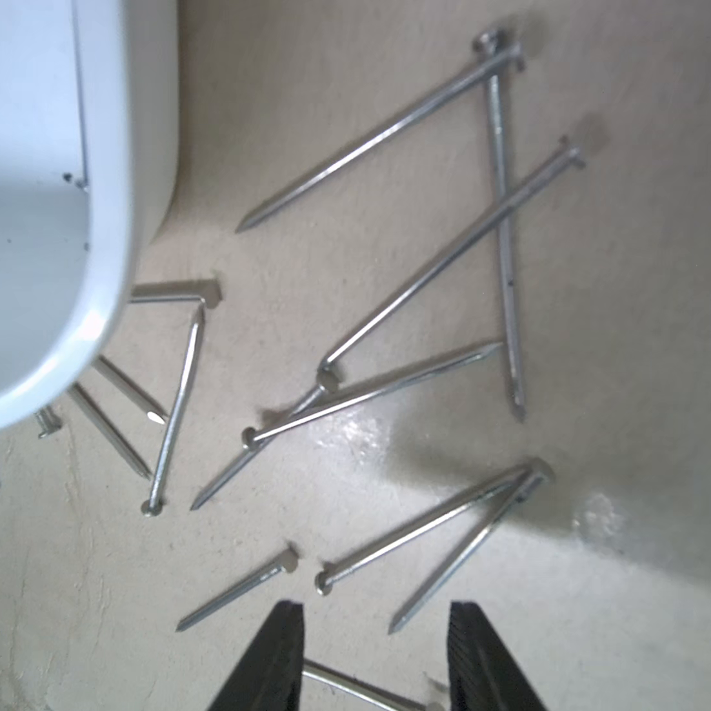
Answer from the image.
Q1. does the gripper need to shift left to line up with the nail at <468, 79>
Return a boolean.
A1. False

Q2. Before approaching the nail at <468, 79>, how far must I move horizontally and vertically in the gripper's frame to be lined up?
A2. Right 0.018 m, then up 0.100 m

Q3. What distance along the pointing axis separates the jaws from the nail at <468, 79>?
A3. 0.043 m

